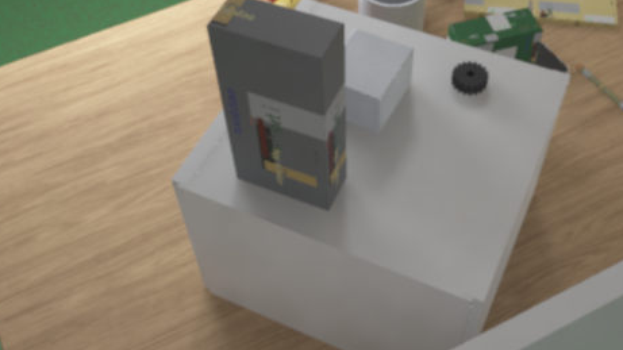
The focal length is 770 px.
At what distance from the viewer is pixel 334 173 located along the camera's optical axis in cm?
64.9

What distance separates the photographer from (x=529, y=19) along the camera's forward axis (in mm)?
829

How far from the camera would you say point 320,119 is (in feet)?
1.887

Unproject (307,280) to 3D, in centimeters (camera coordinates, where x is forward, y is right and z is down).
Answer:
(72.2, -0.4, 9.8)

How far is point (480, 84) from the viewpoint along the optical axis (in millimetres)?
738

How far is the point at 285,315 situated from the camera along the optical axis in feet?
2.658

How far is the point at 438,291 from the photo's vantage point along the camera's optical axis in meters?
0.627

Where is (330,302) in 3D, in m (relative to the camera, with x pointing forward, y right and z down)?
(0.735, 0.018, 0.120)

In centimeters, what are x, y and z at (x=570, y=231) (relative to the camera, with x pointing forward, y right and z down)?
(88.4, 29.6, 6.5)

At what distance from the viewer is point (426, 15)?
110.8 cm

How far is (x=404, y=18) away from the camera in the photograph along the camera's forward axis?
1.019 metres

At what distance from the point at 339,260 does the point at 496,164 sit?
0.167m

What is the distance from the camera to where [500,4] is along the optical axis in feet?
3.612
